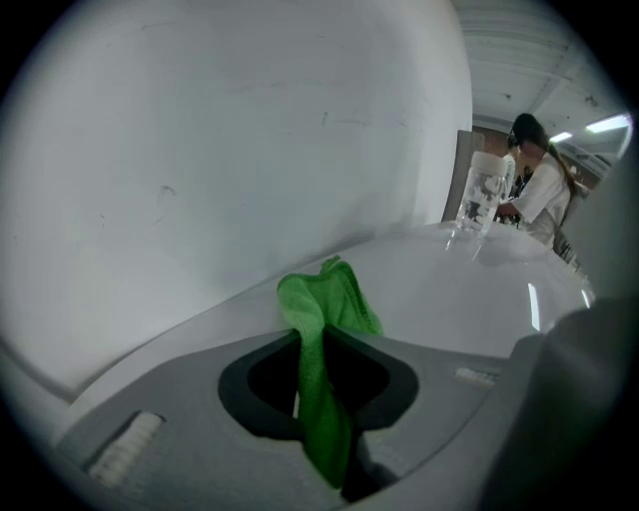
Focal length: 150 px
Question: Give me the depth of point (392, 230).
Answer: About 31.8 centimetres.

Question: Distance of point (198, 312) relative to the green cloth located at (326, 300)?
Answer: About 13.7 centimetres.

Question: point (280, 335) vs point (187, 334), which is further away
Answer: Point (187, 334).

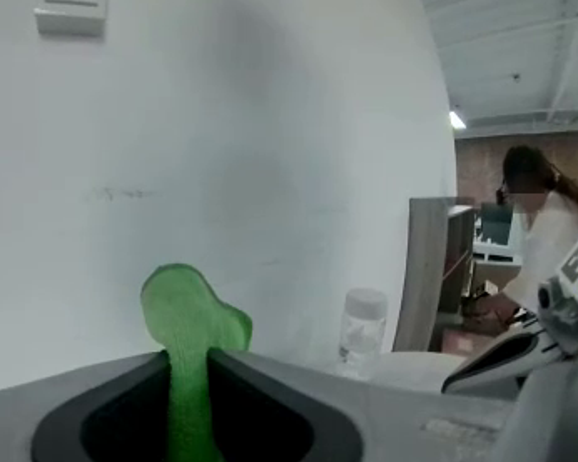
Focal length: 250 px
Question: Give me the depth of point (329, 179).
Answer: About 58.4 centimetres.

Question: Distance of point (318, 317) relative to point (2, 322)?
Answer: About 59.3 centimetres.

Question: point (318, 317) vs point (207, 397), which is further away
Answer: Point (318, 317).

